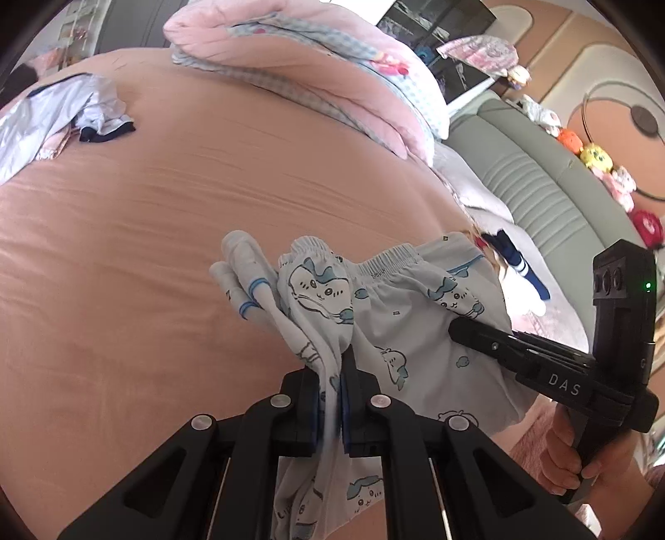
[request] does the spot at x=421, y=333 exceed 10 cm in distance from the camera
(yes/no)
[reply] Yes
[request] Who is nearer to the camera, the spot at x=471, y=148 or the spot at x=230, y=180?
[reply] spot at x=230, y=180
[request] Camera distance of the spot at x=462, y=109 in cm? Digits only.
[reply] 126.3
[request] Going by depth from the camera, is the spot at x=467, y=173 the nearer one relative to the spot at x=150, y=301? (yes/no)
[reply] No
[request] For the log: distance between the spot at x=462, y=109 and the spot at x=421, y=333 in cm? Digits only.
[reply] 185.3
